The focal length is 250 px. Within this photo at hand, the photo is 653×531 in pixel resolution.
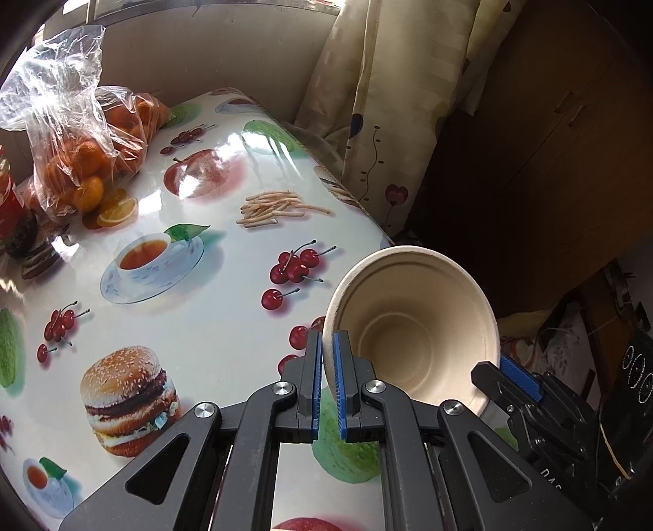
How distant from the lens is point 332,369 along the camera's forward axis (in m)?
0.120

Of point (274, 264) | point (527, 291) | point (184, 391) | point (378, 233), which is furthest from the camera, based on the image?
point (527, 291)

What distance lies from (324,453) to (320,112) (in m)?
0.609

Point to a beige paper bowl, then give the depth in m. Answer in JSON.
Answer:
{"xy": [412, 327], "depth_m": 0.186}

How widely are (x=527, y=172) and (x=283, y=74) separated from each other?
2.306 ft

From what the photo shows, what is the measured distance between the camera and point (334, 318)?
0.132 meters

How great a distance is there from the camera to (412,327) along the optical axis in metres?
0.186

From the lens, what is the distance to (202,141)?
0.272 m

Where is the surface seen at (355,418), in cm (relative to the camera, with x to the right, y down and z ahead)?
(1.0, 4.6, 7.1)

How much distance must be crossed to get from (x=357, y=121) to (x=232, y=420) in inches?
15.71

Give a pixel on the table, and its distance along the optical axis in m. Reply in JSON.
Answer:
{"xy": [212, 327], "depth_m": 0.180}

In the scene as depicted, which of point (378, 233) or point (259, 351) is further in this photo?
point (378, 233)

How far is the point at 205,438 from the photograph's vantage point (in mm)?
55

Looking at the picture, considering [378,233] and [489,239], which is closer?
[378,233]

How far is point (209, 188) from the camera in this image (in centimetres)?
24.0

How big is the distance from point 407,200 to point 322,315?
1.053ft

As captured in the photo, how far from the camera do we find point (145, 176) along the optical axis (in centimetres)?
22.8

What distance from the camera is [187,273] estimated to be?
0.193 meters

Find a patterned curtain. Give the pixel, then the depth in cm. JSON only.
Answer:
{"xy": [388, 102], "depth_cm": 30.9}

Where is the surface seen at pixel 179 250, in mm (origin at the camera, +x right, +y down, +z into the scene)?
(-132, -21, 200)
